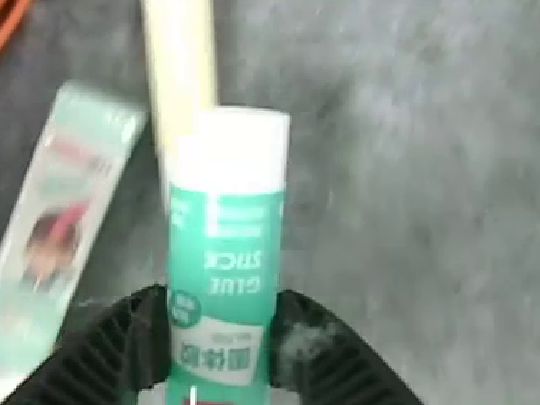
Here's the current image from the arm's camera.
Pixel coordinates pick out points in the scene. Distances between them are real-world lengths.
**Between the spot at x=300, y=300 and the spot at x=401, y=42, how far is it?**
They're about 5.8 cm apart.

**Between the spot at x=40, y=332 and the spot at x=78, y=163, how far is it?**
They're about 3.7 cm apart.

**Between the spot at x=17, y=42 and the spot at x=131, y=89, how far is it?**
They're about 2.4 cm apart.

